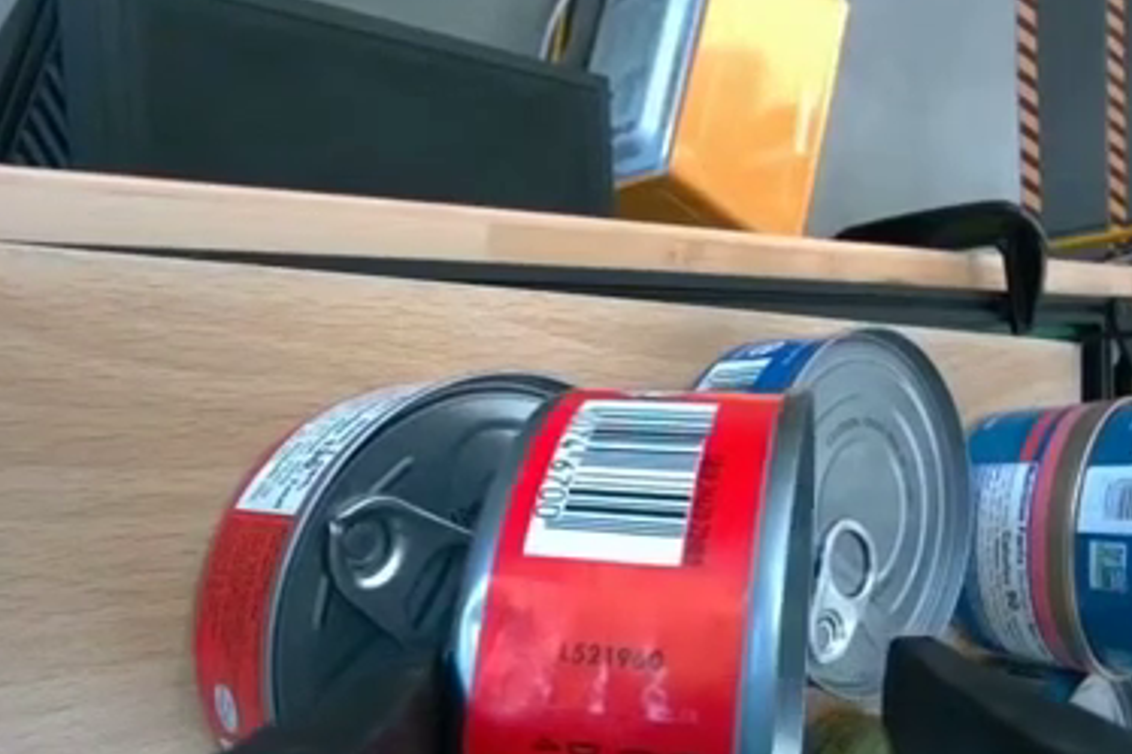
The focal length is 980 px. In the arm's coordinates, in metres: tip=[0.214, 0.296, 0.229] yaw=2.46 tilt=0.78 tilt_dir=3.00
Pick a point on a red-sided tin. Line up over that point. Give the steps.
Red-sided tin: at (618, 710)
Where the gripper would land: (671, 676)
Gap right in the image ≈ -0.014 m
Gap up in the image ≈ -0.001 m
Image right, in the arm's axes = (cos(yaw), sin(yaw)) = (cos(2.46), sin(2.46)) = (-0.777, 0.630)
Image up, in the arm's axes = (-sin(yaw), cos(yaw)) = (-0.630, -0.777)
Move = gap right * image right + gap up * image up = -0.014 * (-0.777, 0.630) + (-0.001) * (-0.630, -0.777) = (0.012, -0.008) m
Goal = tip + move = (0.214, 0.296) + (0.012, -0.008) = (0.226, 0.288) m
Distance to move = sqrt(0.012^2 + (-0.008)^2) = 0.014 m
Lined up to begin with (within 0.02 m)? 0.014 < 0.02, so yes
